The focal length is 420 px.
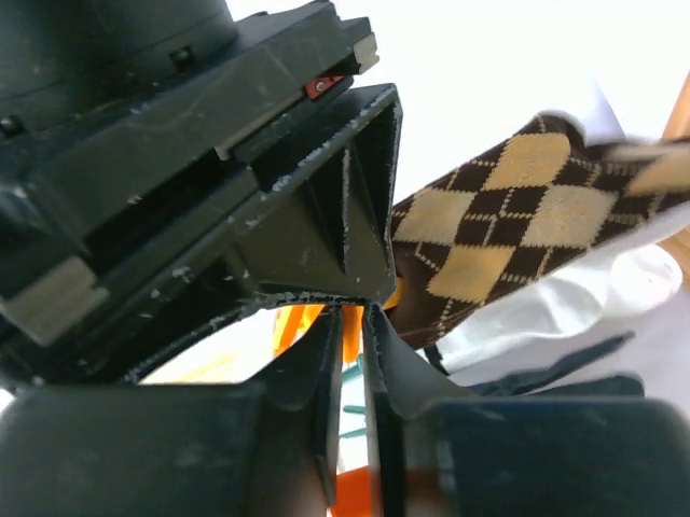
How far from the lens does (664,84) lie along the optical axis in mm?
409

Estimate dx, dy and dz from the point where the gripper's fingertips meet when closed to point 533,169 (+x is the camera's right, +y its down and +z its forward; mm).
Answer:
(108, -73, 101)

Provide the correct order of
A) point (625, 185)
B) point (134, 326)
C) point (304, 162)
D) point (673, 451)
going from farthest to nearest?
point (625, 185) > point (304, 162) > point (134, 326) > point (673, 451)

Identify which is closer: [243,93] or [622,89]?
[243,93]

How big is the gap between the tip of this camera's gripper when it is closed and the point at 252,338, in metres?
0.20

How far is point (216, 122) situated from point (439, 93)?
47.2 cm

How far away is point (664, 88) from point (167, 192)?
0.51 meters

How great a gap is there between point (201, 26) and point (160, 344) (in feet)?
0.17

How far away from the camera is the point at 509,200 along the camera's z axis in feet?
0.82

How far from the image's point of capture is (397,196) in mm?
476

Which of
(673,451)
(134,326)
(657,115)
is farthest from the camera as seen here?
(657,115)

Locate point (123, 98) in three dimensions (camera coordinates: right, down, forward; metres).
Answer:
(-0.033, -0.023, 0.061)

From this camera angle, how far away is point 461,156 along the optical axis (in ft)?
1.58

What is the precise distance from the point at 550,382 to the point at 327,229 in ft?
1.23

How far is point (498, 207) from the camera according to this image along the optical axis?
0.25 metres

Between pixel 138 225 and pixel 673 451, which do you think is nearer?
pixel 673 451

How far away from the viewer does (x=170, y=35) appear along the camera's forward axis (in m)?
0.06

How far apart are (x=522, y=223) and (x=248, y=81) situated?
0.702ft

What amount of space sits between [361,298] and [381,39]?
1.447ft

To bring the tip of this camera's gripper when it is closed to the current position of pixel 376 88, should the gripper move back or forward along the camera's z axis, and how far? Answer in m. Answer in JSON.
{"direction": "back", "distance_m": 0.042}

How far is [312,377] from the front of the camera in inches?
3.25

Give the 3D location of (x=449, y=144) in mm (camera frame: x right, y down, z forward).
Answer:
(113, -131, 483)

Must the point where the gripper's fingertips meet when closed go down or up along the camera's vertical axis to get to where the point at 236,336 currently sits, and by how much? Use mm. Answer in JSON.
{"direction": "down", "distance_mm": 42}

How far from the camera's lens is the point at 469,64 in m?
0.49

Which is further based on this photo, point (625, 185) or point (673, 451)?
point (625, 185)

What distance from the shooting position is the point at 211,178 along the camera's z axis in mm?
72

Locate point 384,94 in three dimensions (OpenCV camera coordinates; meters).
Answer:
(0.008, -0.041, 0.103)
